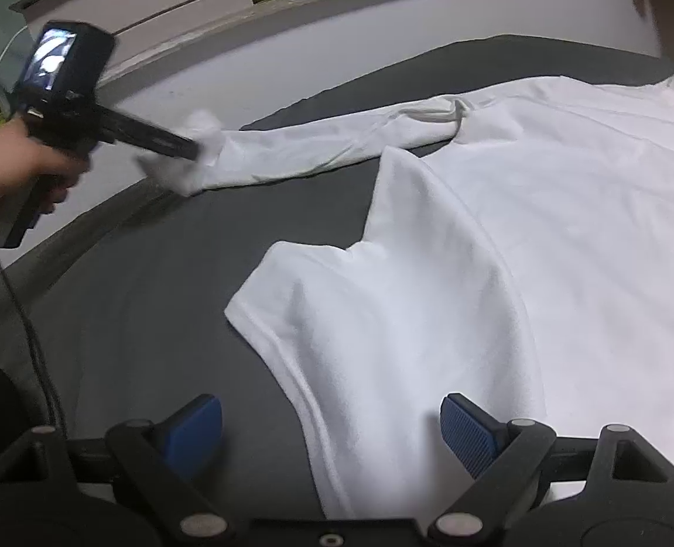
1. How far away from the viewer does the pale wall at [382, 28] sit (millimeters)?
580 mm
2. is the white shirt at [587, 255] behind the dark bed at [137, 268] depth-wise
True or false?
False
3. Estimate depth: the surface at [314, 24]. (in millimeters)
530 mm
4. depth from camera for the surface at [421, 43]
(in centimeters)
62.3 cm
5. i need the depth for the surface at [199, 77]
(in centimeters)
49.0 cm
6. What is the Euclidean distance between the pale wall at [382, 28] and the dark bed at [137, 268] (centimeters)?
50.6 cm
